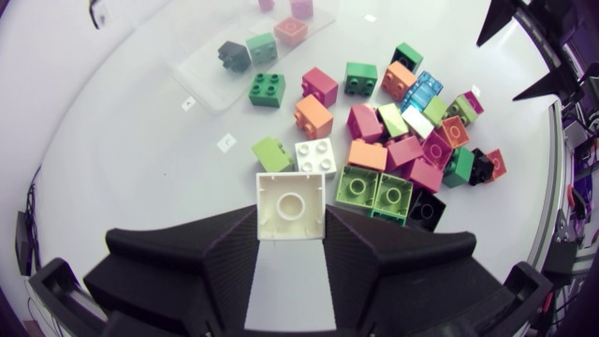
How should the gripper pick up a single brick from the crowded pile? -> It should close gently on two opposite sides of the brick and lift straight up to avoid disturbing its neighbours.
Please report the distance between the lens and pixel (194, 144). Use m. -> 0.220 meters
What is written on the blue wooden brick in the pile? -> The blue brick is not wooden; it appears to be made of translucent plastic, and no writing can be made out on it.
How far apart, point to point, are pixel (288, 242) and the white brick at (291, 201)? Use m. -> 0.095 meters
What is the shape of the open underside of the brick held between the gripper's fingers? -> It is roughly square, with a round tube in the middle.
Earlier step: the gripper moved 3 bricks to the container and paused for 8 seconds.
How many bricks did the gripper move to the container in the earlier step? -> The gripper moved 3 bricks to the container.
